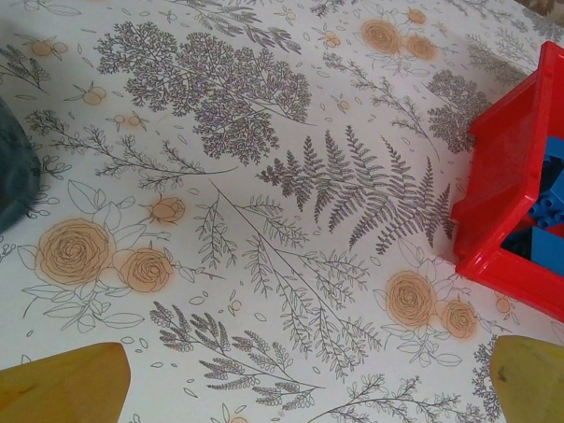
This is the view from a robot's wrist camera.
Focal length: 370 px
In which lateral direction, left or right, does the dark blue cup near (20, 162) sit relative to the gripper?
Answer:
Left.
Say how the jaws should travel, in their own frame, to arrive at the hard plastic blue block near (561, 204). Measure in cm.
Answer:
Right: 20.3 centimeters, then down: 3.8 centimeters, then forward: 19.4 centimeters.
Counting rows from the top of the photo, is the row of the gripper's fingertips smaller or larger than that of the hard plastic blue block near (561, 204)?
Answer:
Larger.
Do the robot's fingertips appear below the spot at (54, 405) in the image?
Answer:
No.
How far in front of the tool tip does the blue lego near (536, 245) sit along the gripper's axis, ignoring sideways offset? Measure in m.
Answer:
About 0.160 meters.
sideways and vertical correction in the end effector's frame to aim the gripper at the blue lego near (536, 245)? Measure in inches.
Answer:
Right: 6.6 inches, then down: 2.2 inches.
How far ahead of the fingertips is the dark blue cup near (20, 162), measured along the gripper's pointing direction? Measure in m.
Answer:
About 0.108 meters.
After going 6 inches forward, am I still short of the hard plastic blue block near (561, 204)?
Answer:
Yes.
